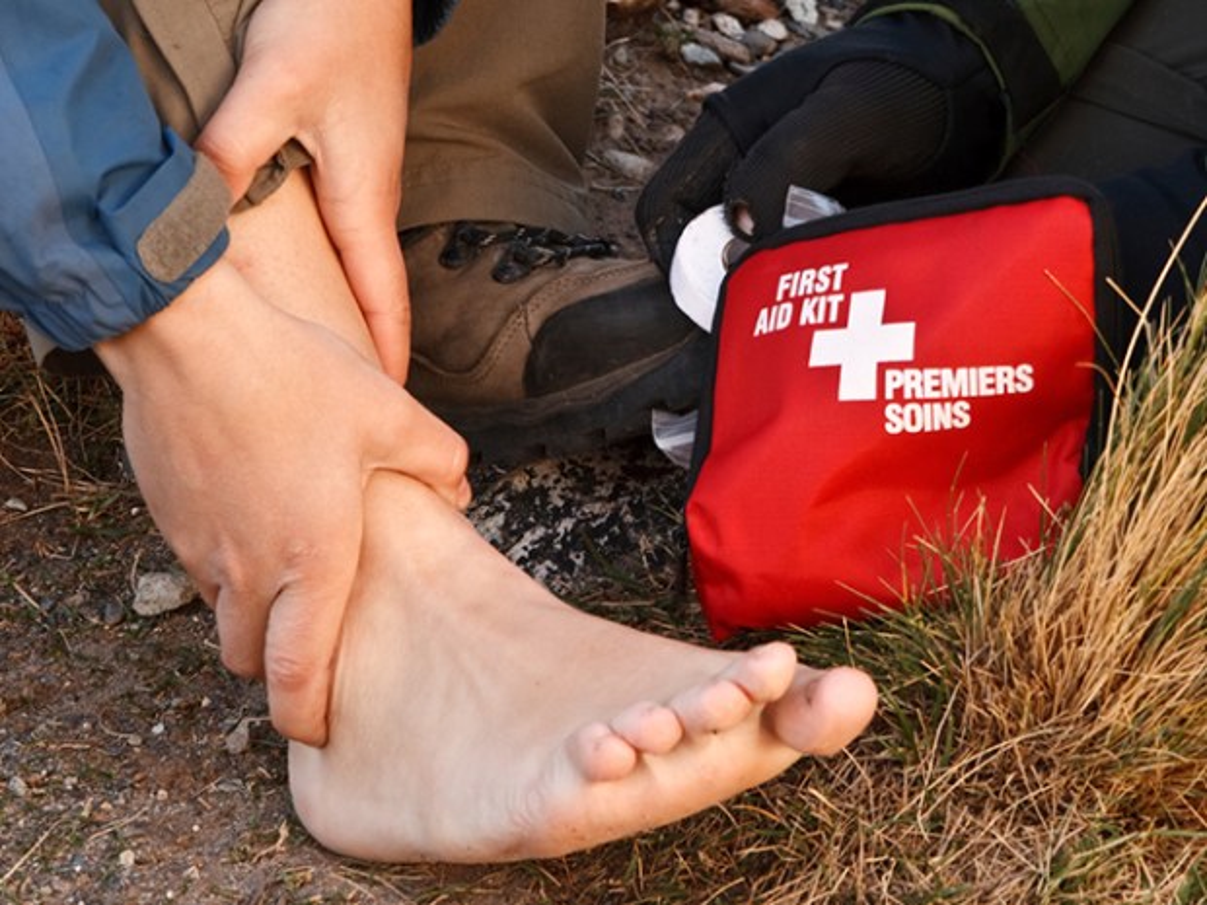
Judging by the image, how wide do you think the hiking boot is?
Answer:
Just about 104 mm.
Judging by the image, how wide do you think the red first aid kit bag is?
Answer:
163 mm
distance the hiking boot near [542, 339] and the red first aid kit bag near [896, 398]
Answer:
~206 mm
What's the camera's distance to the black glove near [836, 127]?
Answer:
That's 1149 mm.
distance from camera to the hiking boot?
Answer:
Depth: 1177 mm.
